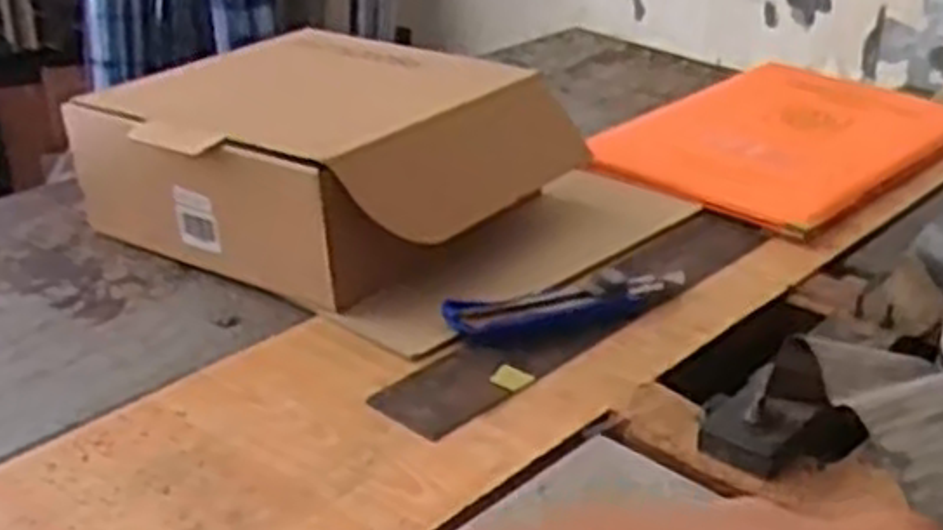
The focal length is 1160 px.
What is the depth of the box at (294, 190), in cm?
89.7
